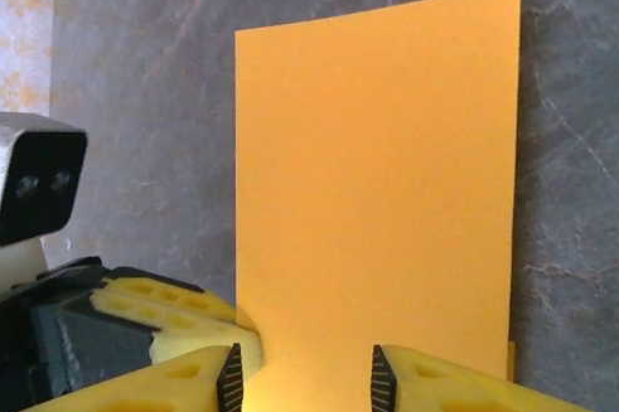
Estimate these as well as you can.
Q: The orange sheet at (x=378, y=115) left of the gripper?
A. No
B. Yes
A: A
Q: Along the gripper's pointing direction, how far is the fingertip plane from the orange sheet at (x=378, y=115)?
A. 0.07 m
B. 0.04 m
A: A
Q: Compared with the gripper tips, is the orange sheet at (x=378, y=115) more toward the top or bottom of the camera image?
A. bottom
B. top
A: B
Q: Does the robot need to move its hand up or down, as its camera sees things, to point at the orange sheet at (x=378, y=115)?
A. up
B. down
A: A
